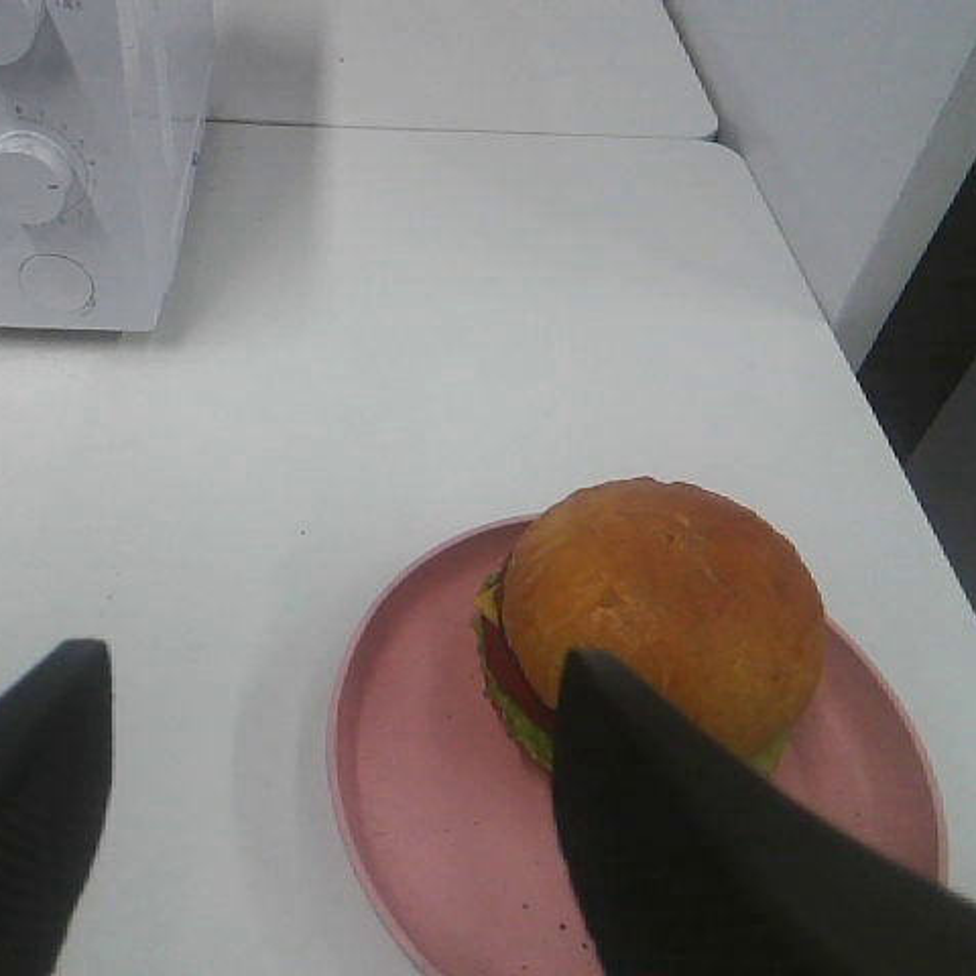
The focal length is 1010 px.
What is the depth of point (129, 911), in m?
0.324
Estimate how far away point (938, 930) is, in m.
0.068
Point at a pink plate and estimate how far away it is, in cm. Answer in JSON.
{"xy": [415, 796], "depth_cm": 34.1}
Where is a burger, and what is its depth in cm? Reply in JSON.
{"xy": [659, 613], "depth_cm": 29.0}
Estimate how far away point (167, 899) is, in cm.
32.7
